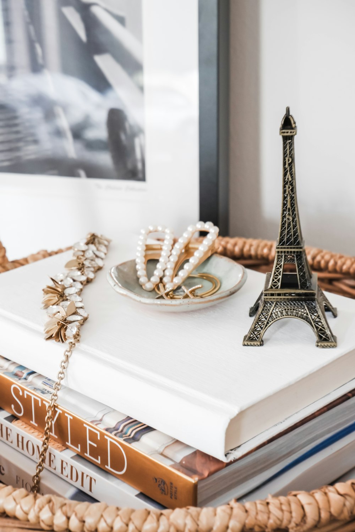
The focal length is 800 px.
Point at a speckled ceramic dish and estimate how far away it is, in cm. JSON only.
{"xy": [209, 265], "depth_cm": 57.6}
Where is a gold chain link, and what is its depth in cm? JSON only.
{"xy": [50, 415], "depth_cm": 47.9}
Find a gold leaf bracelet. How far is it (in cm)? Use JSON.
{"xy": [67, 316], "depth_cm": 50.4}
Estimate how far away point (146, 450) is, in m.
0.441
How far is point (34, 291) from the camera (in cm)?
56.9
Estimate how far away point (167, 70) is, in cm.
66.4
